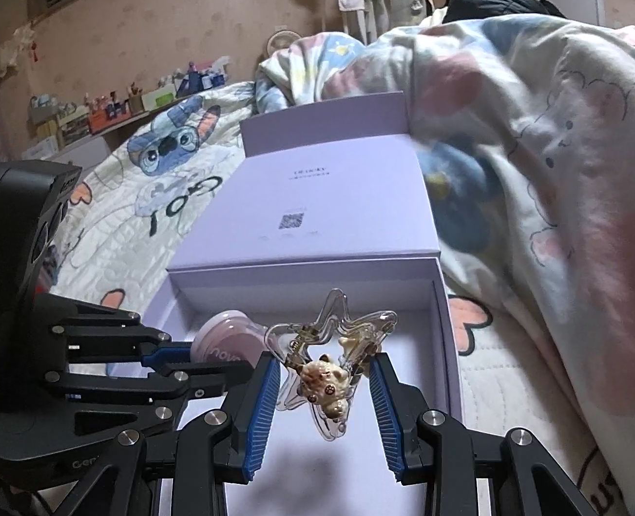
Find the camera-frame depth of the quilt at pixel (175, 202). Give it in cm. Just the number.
47.1
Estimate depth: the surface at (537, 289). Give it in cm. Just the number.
16.5
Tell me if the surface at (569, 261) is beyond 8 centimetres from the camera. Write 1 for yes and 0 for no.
1
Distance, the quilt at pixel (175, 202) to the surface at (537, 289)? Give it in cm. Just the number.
51.2
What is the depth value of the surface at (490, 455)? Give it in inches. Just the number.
2.2
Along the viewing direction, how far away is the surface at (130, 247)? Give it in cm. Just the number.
40.1
